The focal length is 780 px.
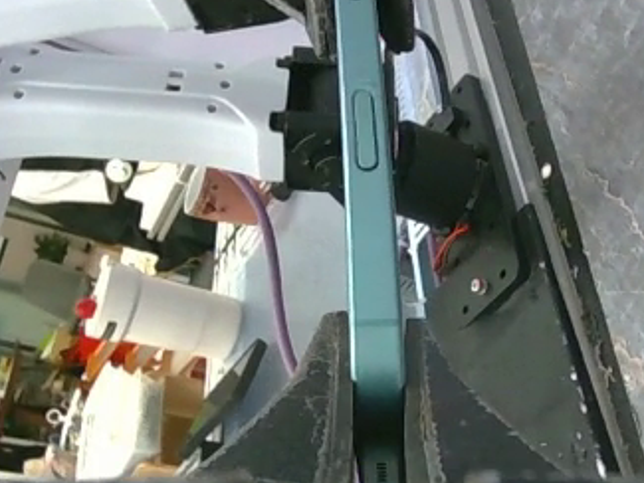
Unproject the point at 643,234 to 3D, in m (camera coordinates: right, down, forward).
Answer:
(0.163, -0.003, 0.380)

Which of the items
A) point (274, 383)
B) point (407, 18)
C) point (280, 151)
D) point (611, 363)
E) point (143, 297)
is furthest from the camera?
point (143, 297)

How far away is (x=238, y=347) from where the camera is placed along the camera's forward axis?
0.908 metres

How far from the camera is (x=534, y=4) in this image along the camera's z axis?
21.29 inches

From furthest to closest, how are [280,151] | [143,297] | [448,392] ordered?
[143,297]
[280,151]
[448,392]

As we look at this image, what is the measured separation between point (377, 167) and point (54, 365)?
5422mm

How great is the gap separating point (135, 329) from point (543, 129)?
1.798 feet

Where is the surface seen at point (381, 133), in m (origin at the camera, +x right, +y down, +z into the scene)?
(0.010, -0.018, 0.128)

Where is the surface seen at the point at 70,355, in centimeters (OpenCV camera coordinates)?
(-163.4, 74.4, 526.2)

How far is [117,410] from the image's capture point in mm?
2585

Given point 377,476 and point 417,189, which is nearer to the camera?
point 377,476

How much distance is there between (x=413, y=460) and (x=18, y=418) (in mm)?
5330

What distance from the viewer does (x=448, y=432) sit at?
8.9 centimetres

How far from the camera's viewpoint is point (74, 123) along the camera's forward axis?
455 mm

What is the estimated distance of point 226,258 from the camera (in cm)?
108.7

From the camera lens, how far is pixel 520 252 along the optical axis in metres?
0.459

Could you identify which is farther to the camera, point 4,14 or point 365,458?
point 4,14

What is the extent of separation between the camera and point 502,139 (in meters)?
0.523

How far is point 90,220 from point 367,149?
65.82 inches

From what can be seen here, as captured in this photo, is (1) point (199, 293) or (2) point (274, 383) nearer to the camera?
(2) point (274, 383)

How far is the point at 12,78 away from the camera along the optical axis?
45.1 cm

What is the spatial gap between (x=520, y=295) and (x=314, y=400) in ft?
1.226

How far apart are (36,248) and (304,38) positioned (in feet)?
16.425
